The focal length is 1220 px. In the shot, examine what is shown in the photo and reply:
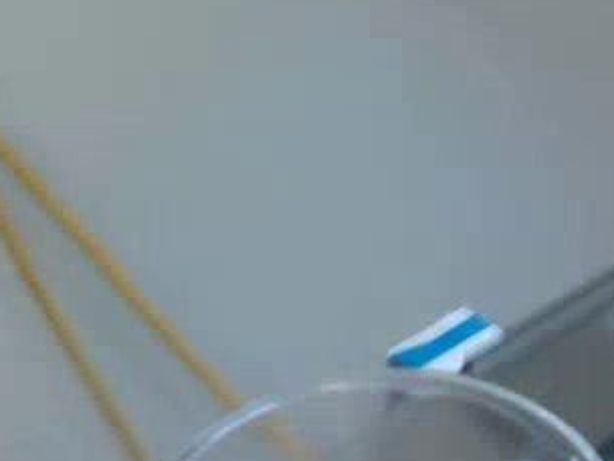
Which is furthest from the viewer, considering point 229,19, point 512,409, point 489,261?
point 489,261

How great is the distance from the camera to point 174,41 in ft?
3.505

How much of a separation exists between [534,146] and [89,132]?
1.570 ft

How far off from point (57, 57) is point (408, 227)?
15.81 inches

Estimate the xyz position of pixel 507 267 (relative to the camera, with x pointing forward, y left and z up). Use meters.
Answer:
(1.326, -0.218, -0.040)

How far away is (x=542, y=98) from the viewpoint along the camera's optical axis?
4.172 ft

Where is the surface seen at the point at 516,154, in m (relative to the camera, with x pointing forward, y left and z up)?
(1.280, -0.217, 0.078)

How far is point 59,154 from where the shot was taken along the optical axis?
1.057 metres

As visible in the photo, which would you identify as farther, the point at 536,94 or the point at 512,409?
the point at 536,94

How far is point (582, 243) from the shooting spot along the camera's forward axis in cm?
136.9

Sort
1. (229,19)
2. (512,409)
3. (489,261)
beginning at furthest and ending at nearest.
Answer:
(489,261), (229,19), (512,409)

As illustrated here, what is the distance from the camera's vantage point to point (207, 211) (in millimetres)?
1137

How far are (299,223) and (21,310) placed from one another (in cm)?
27.6

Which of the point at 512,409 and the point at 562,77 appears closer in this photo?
the point at 512,409

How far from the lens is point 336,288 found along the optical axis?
1.228 meters

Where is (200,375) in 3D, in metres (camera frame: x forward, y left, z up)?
(1.170, 0.102, -0.139)

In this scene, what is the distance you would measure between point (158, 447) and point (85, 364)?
0.428ft

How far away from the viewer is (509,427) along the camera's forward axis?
136mm

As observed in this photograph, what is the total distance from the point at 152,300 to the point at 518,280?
42.7cm

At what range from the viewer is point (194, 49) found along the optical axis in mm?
1079

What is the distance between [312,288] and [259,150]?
15.9 cm

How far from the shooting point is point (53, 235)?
1.067m
